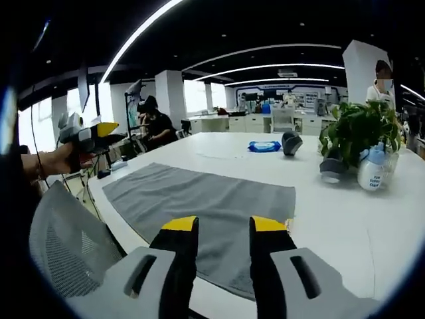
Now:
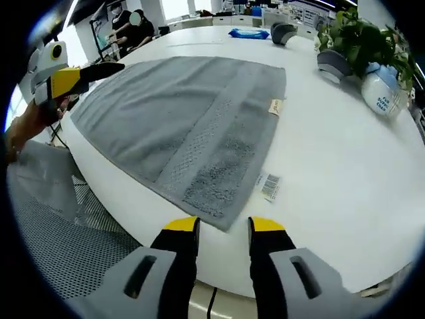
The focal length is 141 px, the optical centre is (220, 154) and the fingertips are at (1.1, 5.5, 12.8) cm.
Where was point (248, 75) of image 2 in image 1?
[267, 198]
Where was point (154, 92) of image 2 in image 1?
[195, 208]
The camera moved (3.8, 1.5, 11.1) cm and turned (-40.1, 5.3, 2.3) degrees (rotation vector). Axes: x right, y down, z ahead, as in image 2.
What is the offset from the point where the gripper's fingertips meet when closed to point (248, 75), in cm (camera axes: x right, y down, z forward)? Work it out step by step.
Same point in image 1: (267, 198)
Lens distortion: too large to triangulate
Estimated depth ≈ 24.8 cm
Right of the camera ≈ 5.7 cm
Down from the camera ≈ -16.1 cm
From the fingertips = (right, down, depth) − fingertips = (5.7, -16.1, 24.8) − (1.1, 5.5, 12.8) = (4.6, -21.6, 12.0) cm
Would the fingertips close on that exact spot? no
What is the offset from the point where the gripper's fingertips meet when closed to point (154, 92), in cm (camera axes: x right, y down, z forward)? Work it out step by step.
Same point in image 1: (195, 208)
Lens distortion: too large to triangulate
Estimated depth ≈ 24.2 cm
Right of the camera ≈ -13.4 cm
Down from the camera ≈ -12.6 cm
From the fingertips = (right, down, depth) − fingertips = (-13.4, -12.6, 24.2) − (1.1, 5.5, 12.8) = (-14.5, -18.1, 11.4) cm
Would the fingertips close on that exact spot? no
